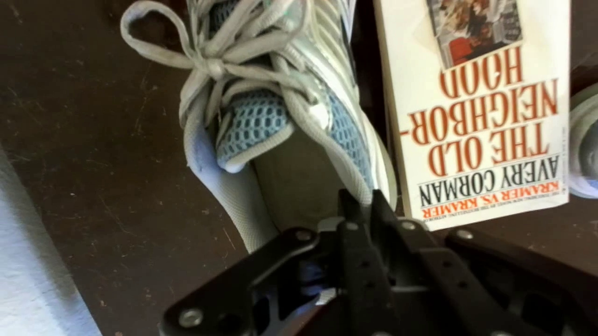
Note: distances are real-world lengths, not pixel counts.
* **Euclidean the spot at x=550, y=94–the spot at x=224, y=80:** 19.6 centimetres.
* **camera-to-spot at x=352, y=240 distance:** 11.6 centimetres.
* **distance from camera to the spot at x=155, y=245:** 31.0 centimetres.
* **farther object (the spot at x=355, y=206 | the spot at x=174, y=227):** The spot at x=174, y=227.
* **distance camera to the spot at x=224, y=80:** 14.0 centimetres.
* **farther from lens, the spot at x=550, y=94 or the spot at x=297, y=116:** The spot at x=550, y=94.
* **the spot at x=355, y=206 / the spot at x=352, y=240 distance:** 3.4 centimetres.
